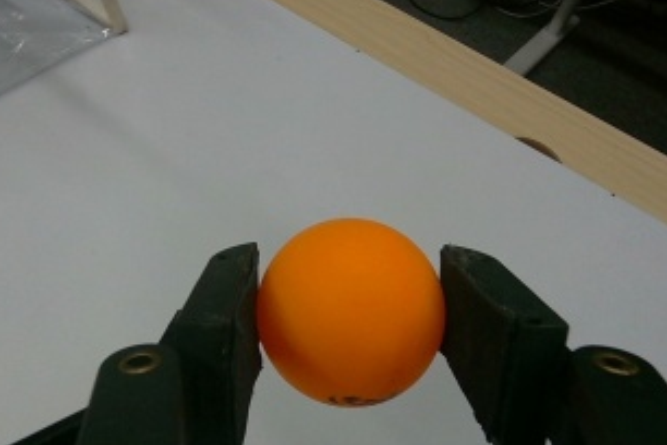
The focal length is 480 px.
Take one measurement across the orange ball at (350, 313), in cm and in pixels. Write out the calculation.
True span: about 3.5 cm
Endpoints: (258, 313), (443, 313)
Span in pixels = 443 - 258 = 185 px
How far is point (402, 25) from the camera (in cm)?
40.2
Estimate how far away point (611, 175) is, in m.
0.333
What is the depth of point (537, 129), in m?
0.352
